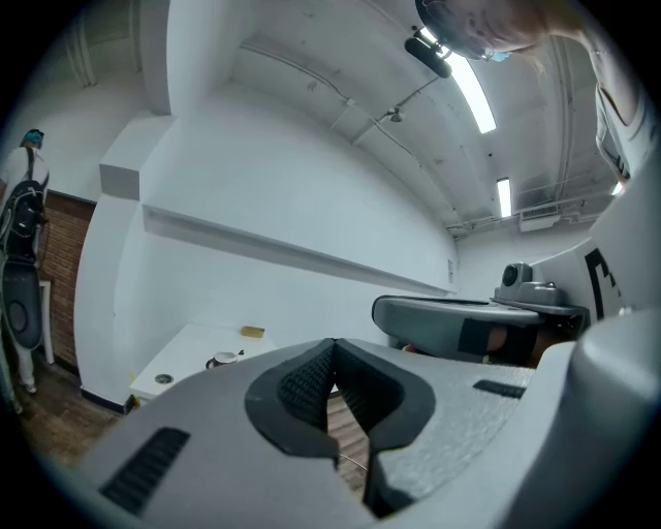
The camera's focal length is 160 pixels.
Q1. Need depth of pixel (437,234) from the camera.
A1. About 3.025 m.

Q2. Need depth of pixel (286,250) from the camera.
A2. About 1.347 m.

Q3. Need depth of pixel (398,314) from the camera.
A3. About 0.095 m.

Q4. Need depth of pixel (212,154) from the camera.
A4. About 0.904 m.

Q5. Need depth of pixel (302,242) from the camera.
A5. About 1.272 m.

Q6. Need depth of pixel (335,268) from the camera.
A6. About 1.607 m.

